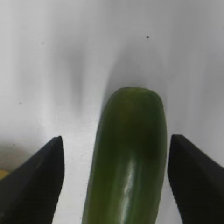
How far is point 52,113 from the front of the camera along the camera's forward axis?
0.153 m

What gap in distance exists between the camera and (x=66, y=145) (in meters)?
0.159

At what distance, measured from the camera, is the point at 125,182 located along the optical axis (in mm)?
119

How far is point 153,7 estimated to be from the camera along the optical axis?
13.6 cm

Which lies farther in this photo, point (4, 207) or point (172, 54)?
point (172, 54)

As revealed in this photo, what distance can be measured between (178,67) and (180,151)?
0.209ft

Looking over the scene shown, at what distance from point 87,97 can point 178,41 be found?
0.067 metres

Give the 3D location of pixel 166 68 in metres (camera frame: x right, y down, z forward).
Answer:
(0.035, -0.027, 0.144)

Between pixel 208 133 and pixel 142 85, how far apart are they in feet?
0.180

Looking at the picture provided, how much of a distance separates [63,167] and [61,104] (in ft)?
0.156

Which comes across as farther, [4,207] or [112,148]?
[112,148]

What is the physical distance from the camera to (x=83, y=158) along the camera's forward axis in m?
0.162

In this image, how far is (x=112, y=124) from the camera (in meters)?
0.126

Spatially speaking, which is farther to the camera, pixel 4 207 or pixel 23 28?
pixel 23 28

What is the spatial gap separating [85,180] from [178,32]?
0.117 m

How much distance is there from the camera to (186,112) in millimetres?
150

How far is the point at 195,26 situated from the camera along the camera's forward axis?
0.136 metres

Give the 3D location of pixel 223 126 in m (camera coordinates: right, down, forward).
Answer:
(0.074, 0.009, 0.152)

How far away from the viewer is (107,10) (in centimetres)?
13.7

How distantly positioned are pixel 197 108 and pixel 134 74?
47mm

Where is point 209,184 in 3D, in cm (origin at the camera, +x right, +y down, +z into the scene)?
(3.2, 2.4, 7.5)
